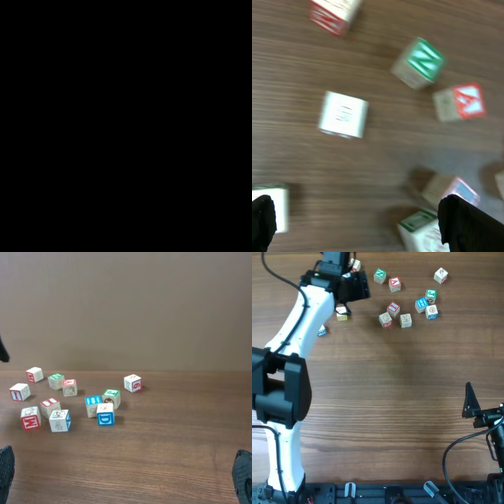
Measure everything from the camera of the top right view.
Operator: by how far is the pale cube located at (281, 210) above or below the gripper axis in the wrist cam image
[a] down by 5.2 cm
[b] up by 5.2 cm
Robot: a
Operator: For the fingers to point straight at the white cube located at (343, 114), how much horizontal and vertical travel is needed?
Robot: Left by 1.3 cm and up by 0.2 cm
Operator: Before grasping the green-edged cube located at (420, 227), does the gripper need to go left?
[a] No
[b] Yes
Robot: a
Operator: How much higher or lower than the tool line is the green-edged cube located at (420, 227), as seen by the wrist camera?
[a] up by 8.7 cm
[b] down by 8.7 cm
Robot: b
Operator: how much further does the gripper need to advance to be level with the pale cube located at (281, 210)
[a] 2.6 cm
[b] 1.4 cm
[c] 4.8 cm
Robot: c
